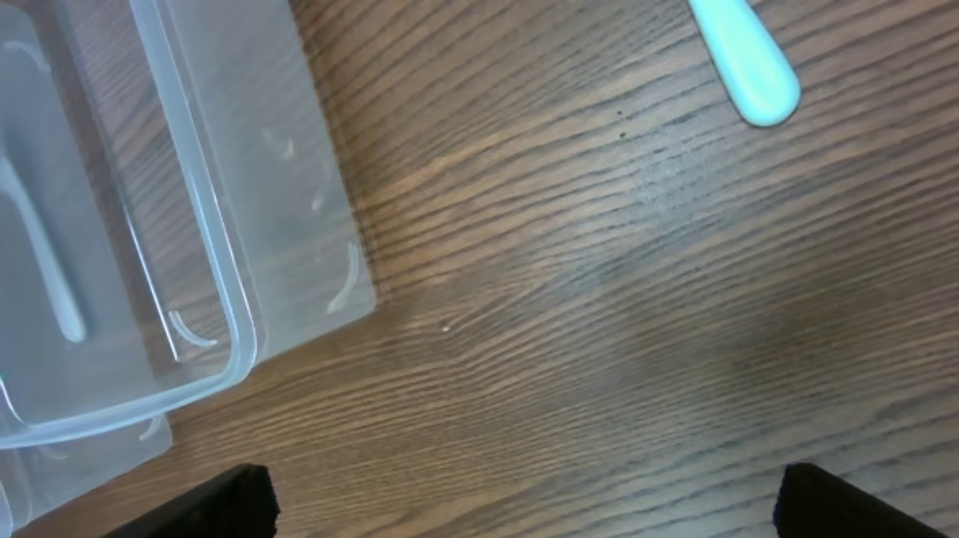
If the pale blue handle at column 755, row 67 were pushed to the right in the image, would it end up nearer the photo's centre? No.
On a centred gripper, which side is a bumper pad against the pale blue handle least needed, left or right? Left.
